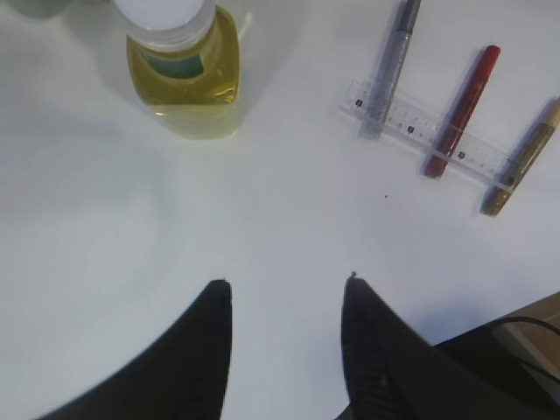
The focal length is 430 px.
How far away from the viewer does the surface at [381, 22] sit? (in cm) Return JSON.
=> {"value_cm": 38.2}
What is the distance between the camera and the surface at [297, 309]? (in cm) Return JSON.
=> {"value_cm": 37.5}
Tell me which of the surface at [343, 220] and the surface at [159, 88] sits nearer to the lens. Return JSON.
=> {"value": "surface at [159, 88]"}
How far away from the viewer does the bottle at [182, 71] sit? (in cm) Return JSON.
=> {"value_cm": 20.6}
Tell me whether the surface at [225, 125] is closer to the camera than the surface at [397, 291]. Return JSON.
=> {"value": true}
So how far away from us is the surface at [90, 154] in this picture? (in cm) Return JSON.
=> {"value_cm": 35.8}
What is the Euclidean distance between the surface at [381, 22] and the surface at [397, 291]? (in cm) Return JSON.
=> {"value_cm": 23.9}
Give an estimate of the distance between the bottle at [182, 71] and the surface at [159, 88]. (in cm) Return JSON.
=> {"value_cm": 2.9}
